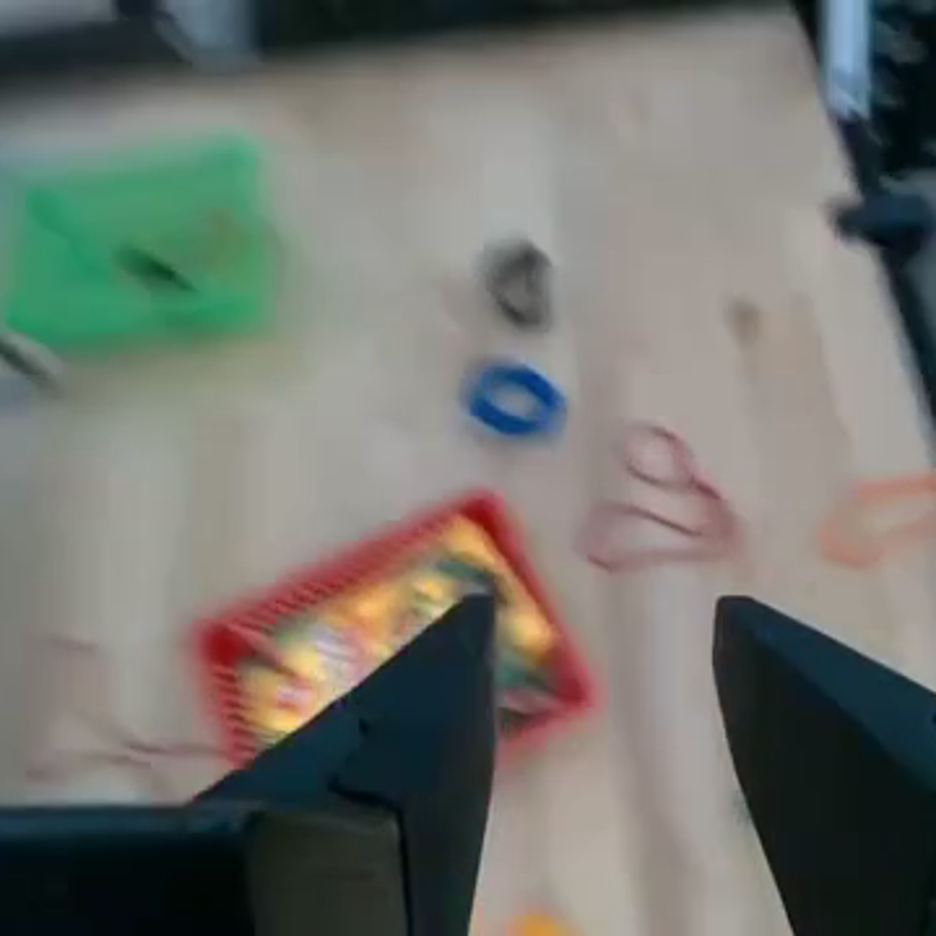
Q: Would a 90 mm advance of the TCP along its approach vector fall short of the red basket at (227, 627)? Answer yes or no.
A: Yes.
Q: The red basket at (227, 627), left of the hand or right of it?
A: Left.
